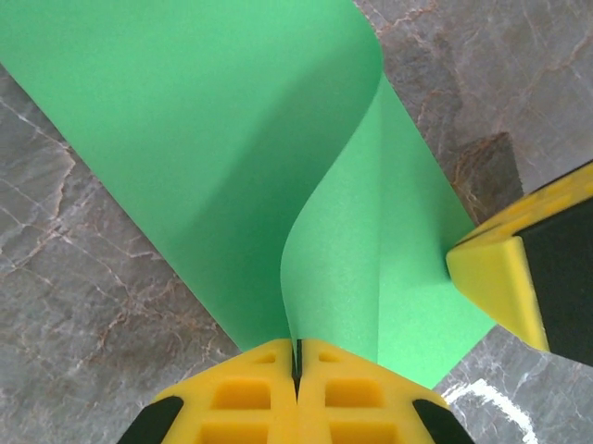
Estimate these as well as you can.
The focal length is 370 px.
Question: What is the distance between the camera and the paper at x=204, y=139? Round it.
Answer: It's about 11 centimetres away.

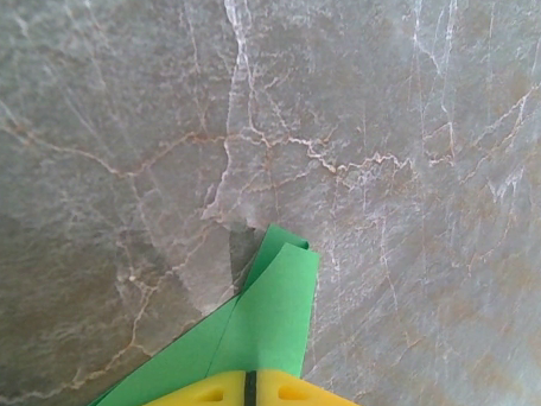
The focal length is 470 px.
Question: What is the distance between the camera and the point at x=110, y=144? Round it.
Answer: It's about 6 centimetres away.

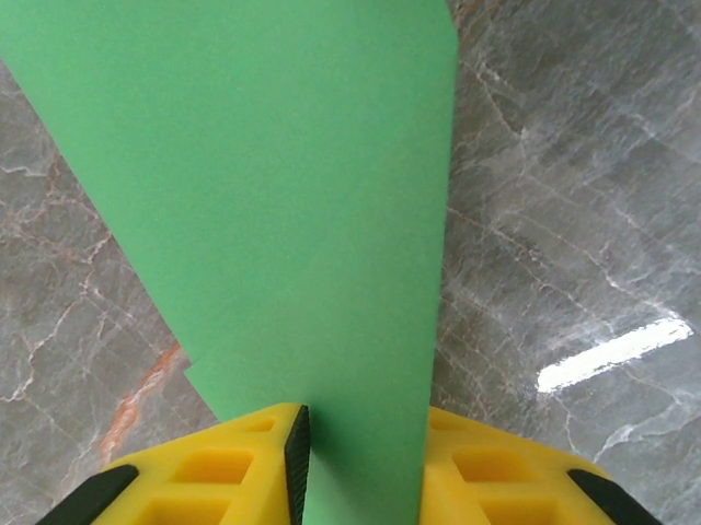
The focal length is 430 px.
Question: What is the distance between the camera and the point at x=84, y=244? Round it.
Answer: It's about 11 centimetres away.

